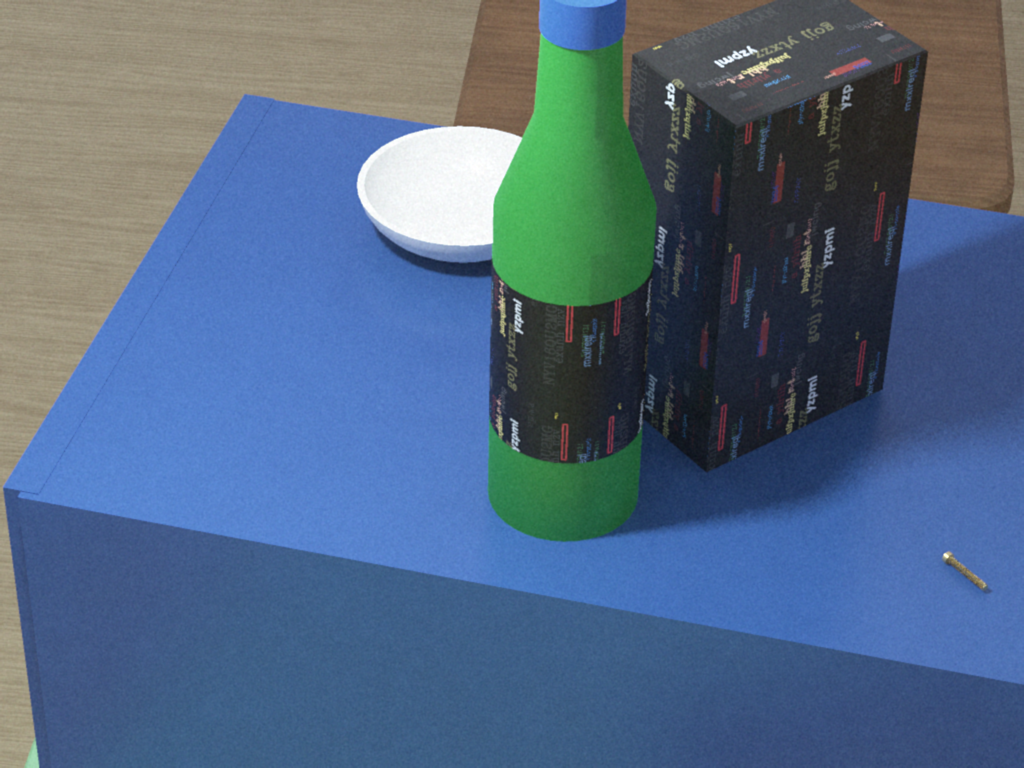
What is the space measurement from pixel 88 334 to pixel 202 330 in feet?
5.012

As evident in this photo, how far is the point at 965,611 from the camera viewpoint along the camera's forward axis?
1023 mm

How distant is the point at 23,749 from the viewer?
221.5 centimetres

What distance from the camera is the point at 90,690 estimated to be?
3.686 ft

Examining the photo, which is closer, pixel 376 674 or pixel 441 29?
pixel 376 674

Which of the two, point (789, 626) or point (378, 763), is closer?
point (789, 626)

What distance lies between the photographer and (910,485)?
1.080 m

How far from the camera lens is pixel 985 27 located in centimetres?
225.2

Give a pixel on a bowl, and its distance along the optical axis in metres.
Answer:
(438, 190), 1.228 metres

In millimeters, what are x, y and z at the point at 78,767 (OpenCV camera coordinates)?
(-186, 165, 1156)

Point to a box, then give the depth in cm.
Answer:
[773, 217], 102.1 cm

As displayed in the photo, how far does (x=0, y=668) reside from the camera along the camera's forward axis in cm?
228.7

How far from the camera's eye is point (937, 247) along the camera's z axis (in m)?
1.209

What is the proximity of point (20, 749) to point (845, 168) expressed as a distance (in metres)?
1.352

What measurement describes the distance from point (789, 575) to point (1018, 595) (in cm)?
8.8

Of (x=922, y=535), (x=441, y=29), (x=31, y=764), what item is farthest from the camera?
(x=441, y=29)

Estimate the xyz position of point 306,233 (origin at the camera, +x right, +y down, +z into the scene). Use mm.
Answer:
(-92, -67, 1208)

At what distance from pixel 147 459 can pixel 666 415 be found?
21.0 centimetres

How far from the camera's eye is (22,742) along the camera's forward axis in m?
2.221
